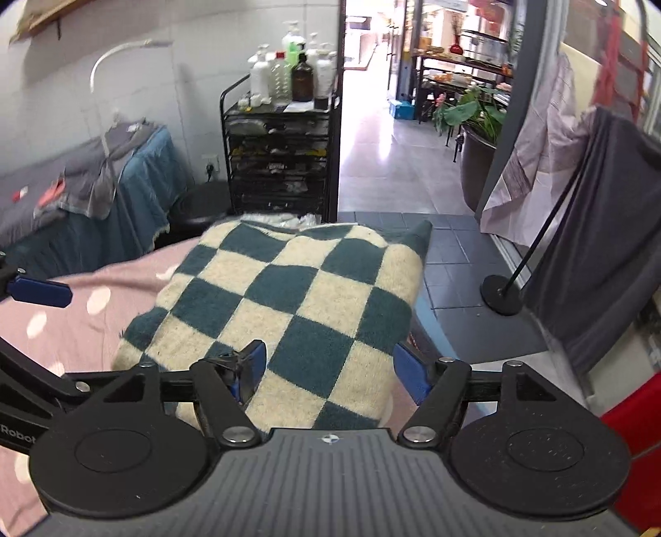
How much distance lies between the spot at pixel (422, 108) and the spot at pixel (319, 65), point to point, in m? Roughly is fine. The straight-line distance between the spot at pixel (422, 108) and the spot at pixel (319, 65) is 2.8 m.
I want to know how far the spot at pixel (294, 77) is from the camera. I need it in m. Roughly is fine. The spot at pixel (294, 77) is at a depth of 0.8 m.
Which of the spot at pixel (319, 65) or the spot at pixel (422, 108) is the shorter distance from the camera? Weighing the spot at pixel (319, 65) against the spot at pixel (422, 108) for camera distance, the nearer is the spot at pixel (319, 65).
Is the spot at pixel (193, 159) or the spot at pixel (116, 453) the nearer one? Comparing the spot at pixel (193, 159) and the spot at pixel (116, 453), the smaller distance from the camera belongs to the spot at pixel (116, 453).
